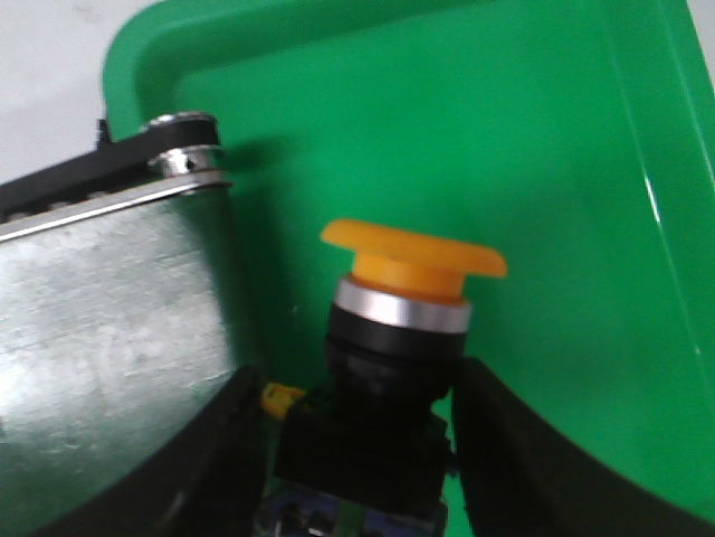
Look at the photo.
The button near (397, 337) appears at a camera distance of 4 in.
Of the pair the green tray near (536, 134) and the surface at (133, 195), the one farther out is the green tray near (536, 134).
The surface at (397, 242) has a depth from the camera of 4 in.
